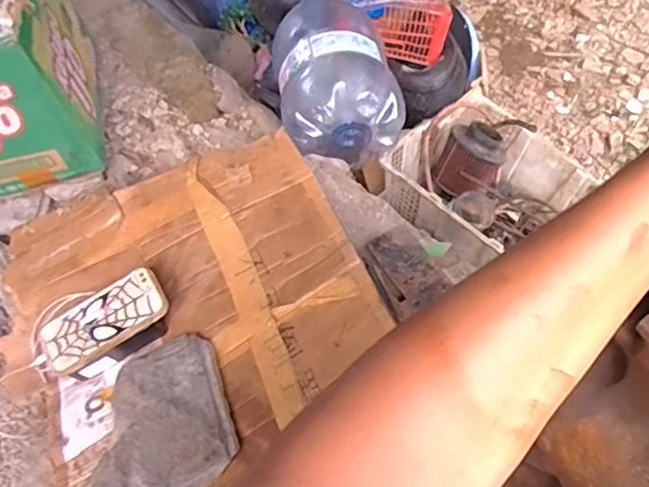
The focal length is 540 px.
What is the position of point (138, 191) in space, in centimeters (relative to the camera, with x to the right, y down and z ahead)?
(-27.6, -8.0, 86.2)

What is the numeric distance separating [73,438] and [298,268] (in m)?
0.341

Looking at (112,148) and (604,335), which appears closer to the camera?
(604,335)

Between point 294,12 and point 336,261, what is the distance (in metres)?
0.617

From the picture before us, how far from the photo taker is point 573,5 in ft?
6.329

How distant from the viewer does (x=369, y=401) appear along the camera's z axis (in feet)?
0.788

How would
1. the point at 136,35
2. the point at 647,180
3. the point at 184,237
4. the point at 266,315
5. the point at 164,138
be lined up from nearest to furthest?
1. the point at 647,180
2. the point at 266,315
3. the point at 184,237
4. the point at 164,138
5. the point at 136,35

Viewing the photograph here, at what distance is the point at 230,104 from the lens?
3.853ft

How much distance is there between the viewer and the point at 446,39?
1283 mm

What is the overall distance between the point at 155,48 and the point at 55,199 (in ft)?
1.407

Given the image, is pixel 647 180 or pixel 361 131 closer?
pixel 647 180

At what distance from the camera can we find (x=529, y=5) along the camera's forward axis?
1971 millimetres

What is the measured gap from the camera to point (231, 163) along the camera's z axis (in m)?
0.864

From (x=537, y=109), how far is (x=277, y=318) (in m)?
1.345

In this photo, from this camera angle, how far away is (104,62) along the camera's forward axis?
3.870 feet

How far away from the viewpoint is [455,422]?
23.5 centimetres

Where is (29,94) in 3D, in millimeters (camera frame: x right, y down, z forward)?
(-400, -207, 797)

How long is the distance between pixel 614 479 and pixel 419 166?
89.2cm

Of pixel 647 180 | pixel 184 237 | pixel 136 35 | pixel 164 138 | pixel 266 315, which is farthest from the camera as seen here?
pixel 136 35

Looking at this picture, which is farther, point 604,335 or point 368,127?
point 368,127

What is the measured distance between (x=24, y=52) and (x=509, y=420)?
0.750 meters

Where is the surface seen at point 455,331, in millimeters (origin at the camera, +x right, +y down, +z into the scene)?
(60, 40, 244)

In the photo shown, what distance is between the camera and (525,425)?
24.4cm
